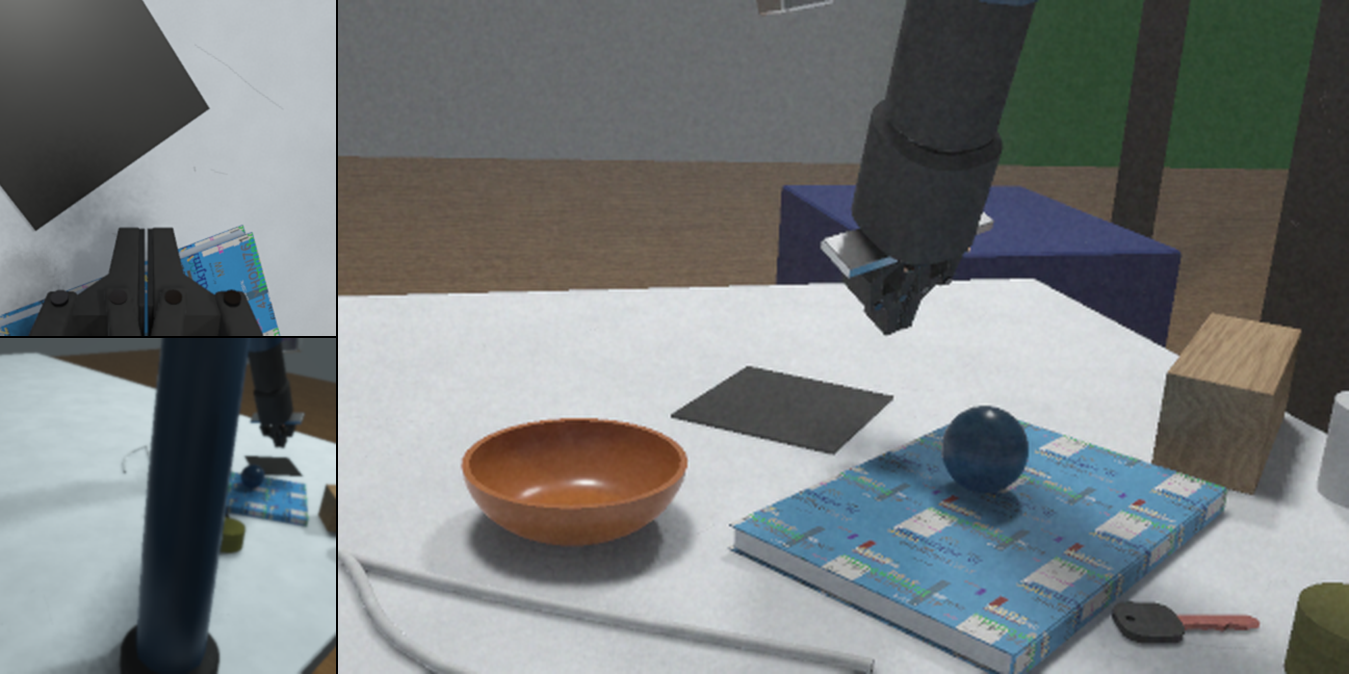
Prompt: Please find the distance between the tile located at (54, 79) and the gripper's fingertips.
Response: Around 86 millimetres

